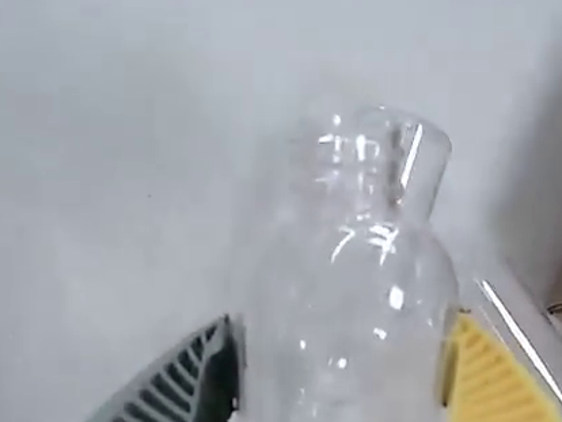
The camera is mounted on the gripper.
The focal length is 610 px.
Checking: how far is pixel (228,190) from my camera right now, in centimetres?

22.7 centimetres

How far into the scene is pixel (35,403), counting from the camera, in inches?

8.3 inches

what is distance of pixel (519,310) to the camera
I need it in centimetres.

22.6 centimetres

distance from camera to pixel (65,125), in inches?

9.0 inches

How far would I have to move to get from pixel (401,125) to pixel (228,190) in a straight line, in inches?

2.7 inches

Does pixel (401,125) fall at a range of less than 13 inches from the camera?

Yep

